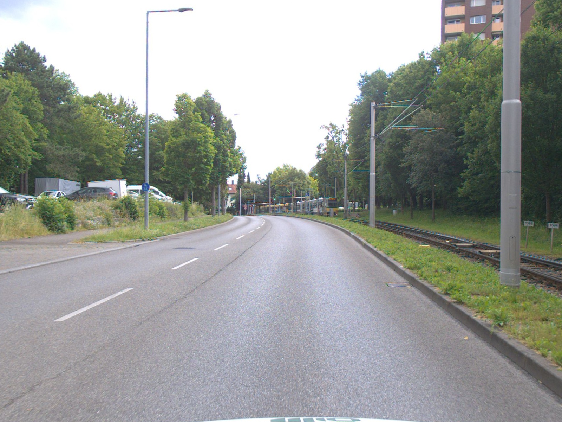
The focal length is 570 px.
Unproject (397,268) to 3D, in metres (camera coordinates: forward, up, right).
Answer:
(13.48, -1.31, 2.78)

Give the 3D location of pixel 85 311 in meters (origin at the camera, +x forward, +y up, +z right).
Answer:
(8.18, -1.37, -2.81)

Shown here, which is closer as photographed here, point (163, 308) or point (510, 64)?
point (163, 308)

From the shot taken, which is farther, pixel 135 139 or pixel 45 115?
pixel 135 139

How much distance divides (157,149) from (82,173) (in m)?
13.1

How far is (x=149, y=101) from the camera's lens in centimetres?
2715

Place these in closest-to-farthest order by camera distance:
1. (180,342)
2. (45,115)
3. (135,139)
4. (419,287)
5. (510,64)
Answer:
(180,342) < (510,64) < (419,287) < (45,115) < (135,139)

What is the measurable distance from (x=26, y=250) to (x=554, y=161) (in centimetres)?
2368

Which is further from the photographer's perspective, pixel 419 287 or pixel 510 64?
pixel 419 287

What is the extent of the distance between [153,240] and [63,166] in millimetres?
49247

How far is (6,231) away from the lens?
22217mm

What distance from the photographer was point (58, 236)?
84.1 ft

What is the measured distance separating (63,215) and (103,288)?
17142mm

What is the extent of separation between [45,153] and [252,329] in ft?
207

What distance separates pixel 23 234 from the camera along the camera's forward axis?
23.1 m

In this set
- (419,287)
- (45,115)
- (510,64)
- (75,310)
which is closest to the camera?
(75,310)

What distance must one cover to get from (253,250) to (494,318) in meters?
12.8

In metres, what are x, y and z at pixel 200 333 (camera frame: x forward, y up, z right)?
(6.80, -1.40, -0.97)

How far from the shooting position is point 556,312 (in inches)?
295

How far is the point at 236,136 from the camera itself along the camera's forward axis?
213 feet

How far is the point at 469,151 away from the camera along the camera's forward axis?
44.5 meters

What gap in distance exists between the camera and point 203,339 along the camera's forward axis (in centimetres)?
661

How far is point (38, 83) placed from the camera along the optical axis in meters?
59.9
